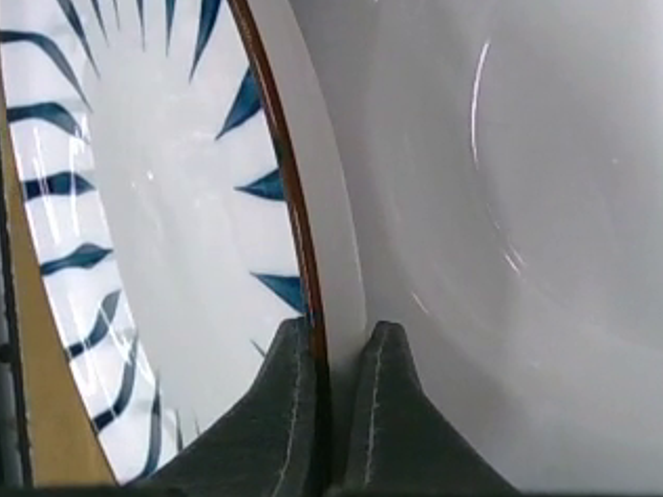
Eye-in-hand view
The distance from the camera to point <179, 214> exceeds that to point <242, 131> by 0.04m.
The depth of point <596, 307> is 0.19m.
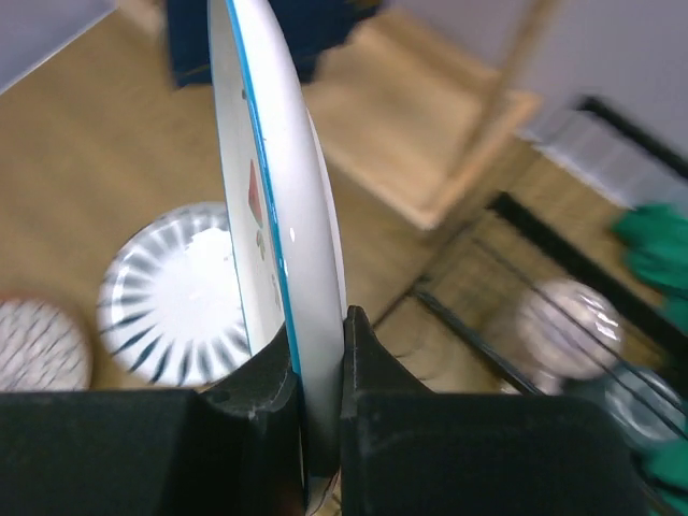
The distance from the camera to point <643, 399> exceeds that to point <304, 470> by 0.25m.
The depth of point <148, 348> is 0.45m.
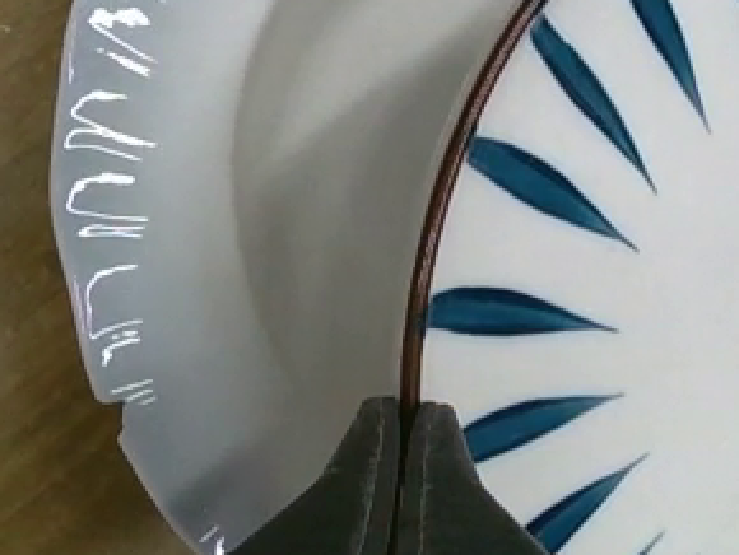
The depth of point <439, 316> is 0.16m.
